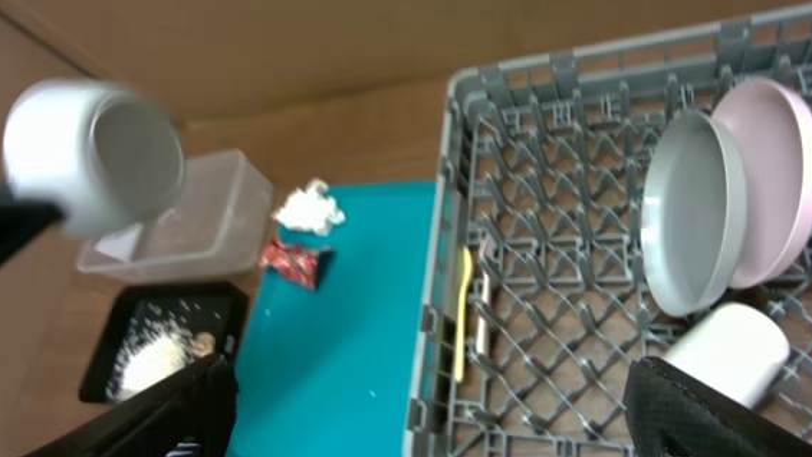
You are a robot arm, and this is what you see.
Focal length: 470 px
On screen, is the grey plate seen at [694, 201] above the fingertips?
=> yes
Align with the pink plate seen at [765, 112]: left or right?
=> right
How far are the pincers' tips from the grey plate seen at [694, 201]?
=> 0.423 m
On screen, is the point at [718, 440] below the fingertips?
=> yes
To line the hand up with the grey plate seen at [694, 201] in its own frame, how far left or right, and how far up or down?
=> 0.246 m right / 0.103 m down
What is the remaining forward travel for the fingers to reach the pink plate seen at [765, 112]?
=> 0.330 m
